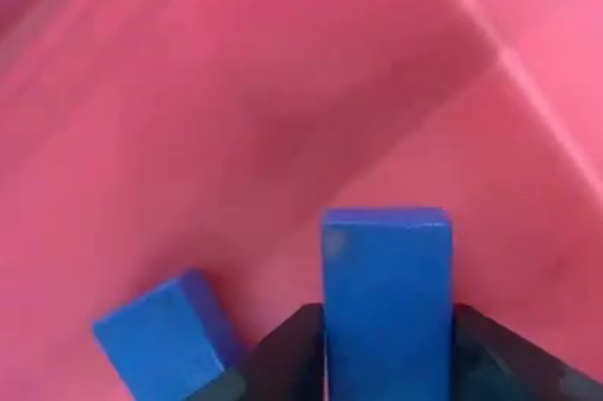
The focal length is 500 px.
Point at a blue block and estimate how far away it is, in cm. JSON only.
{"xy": [171, 346], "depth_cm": 11.0}
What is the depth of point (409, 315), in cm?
9.6
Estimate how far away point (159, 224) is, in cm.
12.1
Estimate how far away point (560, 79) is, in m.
0.105
